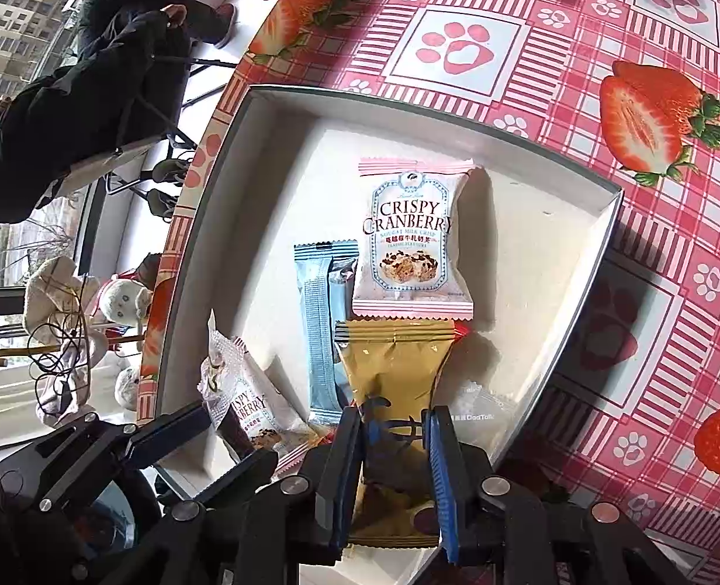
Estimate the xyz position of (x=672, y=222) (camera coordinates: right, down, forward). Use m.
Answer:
(0.149, -0.039, 0.124)

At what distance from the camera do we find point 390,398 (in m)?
0.120

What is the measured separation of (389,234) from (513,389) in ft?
0.308

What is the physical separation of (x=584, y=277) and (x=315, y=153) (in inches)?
6.25

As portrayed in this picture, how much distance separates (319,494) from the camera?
0.073 meters

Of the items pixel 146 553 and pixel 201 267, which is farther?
pixel 201 267

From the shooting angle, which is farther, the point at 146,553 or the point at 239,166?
the point at 239,166

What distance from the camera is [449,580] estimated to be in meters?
0.165

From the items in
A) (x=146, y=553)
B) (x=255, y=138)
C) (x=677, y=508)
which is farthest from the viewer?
(x=255, y=138)

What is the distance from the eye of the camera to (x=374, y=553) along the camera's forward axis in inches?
7.30

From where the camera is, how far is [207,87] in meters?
1.081

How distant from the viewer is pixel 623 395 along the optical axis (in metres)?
0.132

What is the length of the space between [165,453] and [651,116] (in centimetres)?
30.6

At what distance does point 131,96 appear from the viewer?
0.569 meters

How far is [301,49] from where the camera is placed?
208 mm

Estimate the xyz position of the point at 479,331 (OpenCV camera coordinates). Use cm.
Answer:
(5.6, 1.8, 16.4)

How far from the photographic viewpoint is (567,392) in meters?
0.146

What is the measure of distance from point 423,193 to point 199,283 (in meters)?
0.153

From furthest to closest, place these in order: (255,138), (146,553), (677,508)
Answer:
(255,138)
(677,508)
(146,553)

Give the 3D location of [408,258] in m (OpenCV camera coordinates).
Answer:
(0.021, -0.015, 0.159)

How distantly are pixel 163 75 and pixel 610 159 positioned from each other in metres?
0.905

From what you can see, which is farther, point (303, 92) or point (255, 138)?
point (255, 138)

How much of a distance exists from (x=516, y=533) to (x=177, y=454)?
284 millimetres
